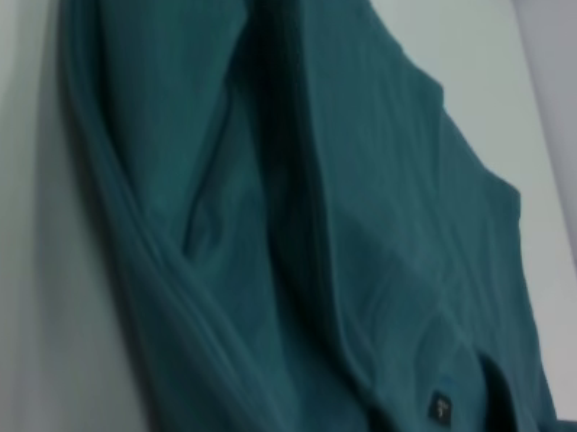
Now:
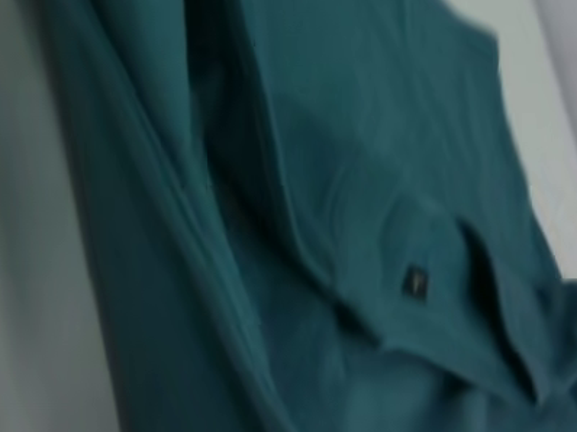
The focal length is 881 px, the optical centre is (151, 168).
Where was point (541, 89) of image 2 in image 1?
[565, 286]
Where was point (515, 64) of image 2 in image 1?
[542, 258]
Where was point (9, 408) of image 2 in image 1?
out of view
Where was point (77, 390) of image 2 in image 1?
out of view
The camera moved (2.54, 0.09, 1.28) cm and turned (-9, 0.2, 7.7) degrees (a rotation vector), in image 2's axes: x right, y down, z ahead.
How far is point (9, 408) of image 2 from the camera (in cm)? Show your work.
Match in image 1: out of view, so can't triangulate
Depth ~ 20.9 cm
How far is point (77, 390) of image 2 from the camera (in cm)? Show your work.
Match in image 1: out of view, so can't triangulate
Depth ~ 22.7 cm
